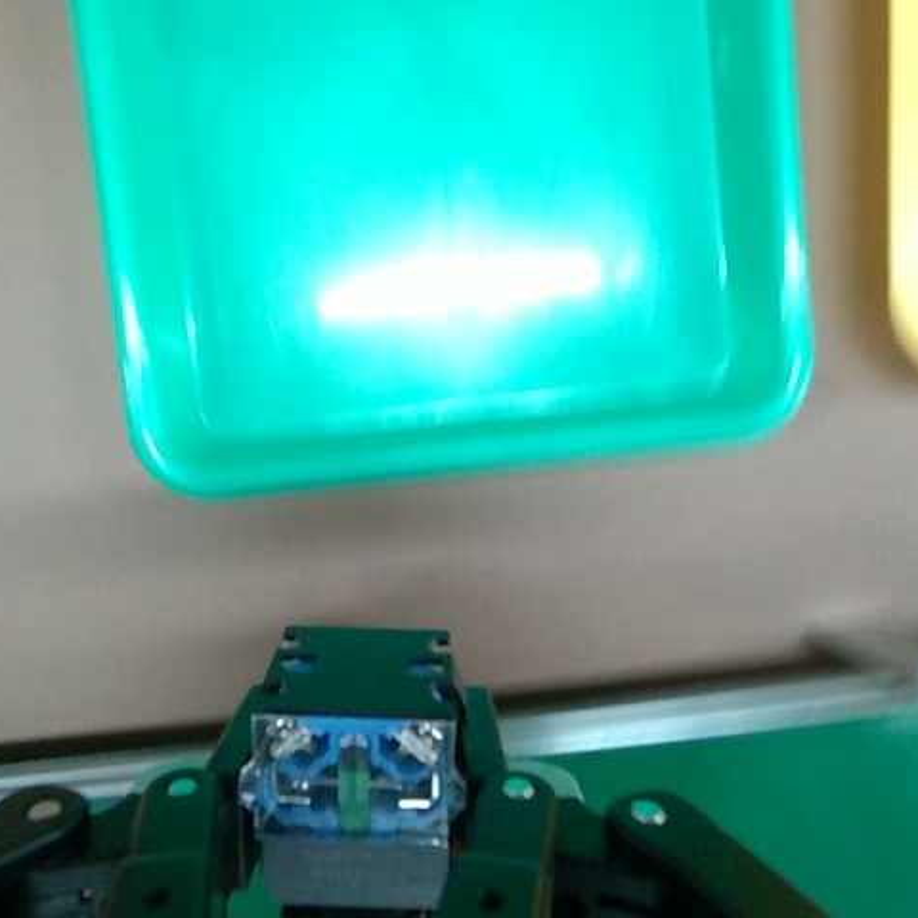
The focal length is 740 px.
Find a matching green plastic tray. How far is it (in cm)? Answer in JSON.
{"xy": [427, 238], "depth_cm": 29.2}
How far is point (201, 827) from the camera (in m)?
0.107
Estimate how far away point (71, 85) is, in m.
0.288
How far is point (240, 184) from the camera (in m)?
0.290
